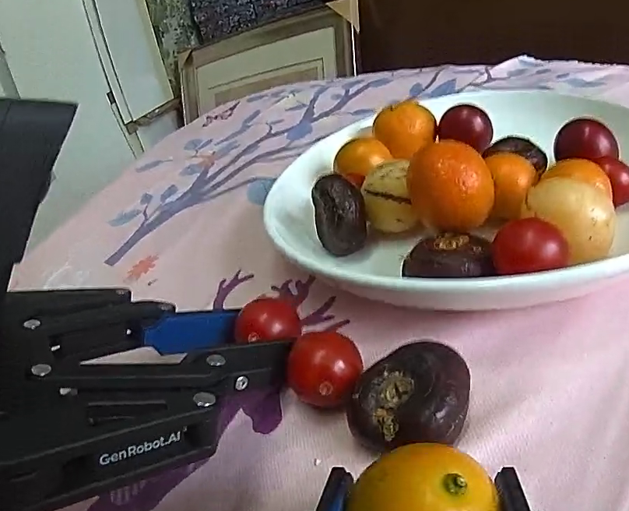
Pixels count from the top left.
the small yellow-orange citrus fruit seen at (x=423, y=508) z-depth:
8.4 centimetres
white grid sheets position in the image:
Not visible
